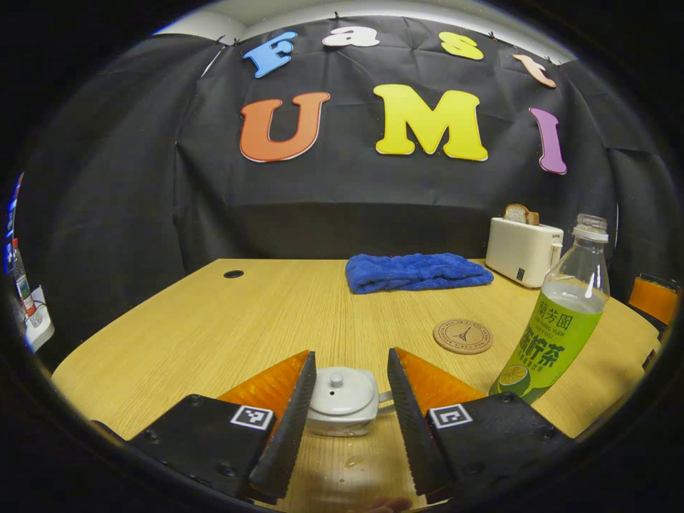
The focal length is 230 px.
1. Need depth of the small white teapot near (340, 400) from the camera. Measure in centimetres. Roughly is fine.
The small white teapot near (340, 400) sits about 11 cm away.
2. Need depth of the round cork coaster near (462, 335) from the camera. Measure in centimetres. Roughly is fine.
The round cork coaster near (462, 335) sits about 26 cm away.
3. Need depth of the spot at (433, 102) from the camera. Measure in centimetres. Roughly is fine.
The spot at (433, 102) sits about 48 cm away.
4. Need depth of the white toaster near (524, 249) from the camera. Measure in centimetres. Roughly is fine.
The white toaster near (524, 249) sits about 37 cm away.
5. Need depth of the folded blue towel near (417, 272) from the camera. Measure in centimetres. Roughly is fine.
The folded blue towel near (417, 272) sits about 43 cm away.
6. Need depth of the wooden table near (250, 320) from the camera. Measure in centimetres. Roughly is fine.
The wooden table near (250, 320) sits about 32 cm away.
